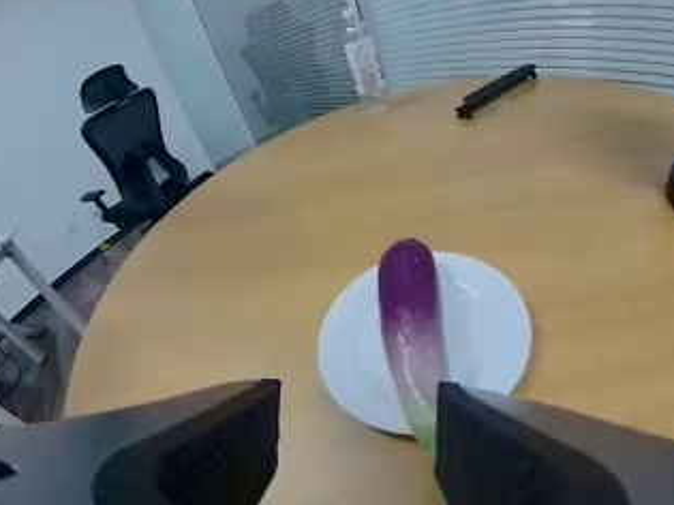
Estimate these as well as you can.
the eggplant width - 3.6 centimeters
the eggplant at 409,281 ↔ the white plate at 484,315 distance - 6.3 centimeters
